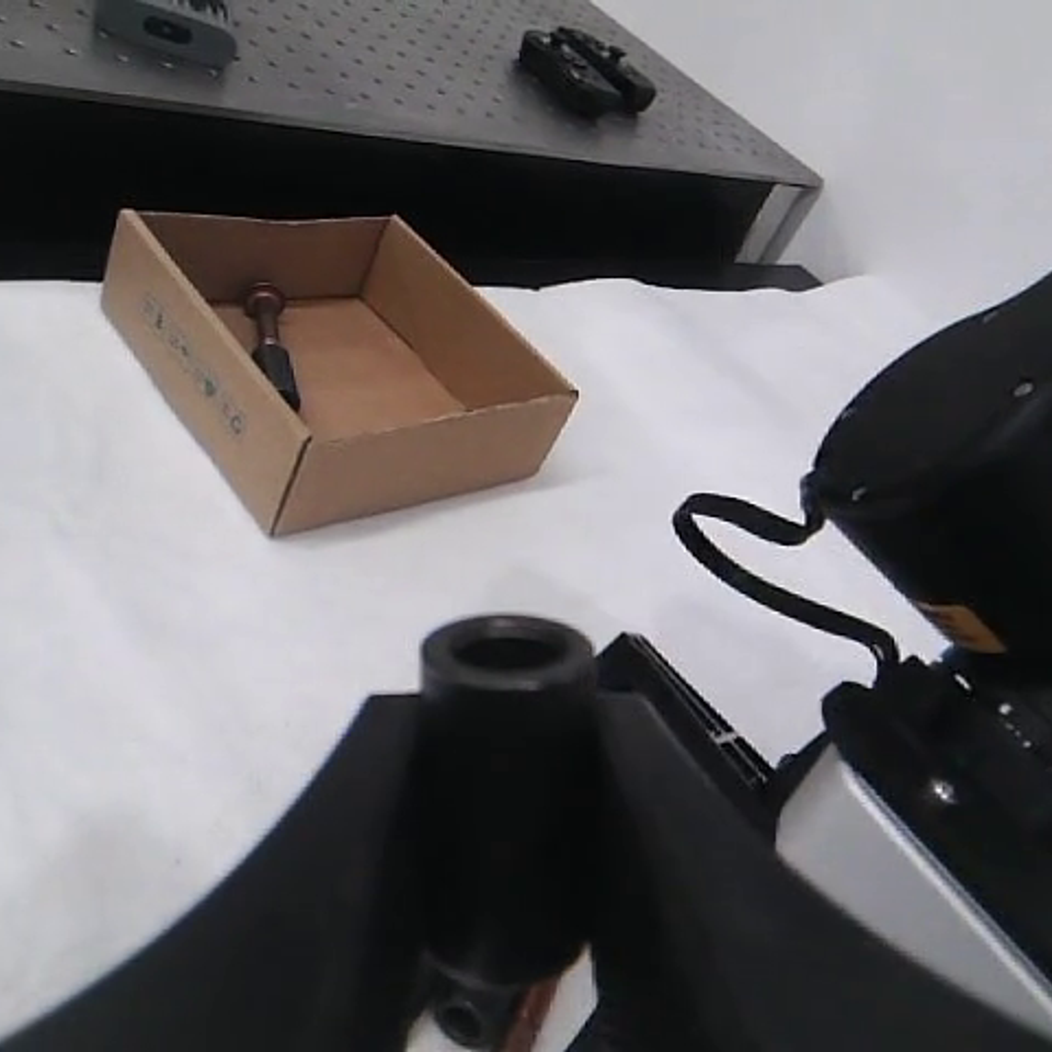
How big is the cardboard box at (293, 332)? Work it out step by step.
Real span ≈ 16.7 cm
Opposite edges: (175, 214), (452, 492)
Span in the image = √((452 − 175)² + (492 − 214)²) = 392 px
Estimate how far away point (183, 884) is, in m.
0.293
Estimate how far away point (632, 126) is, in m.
0.808
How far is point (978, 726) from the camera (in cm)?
21.6
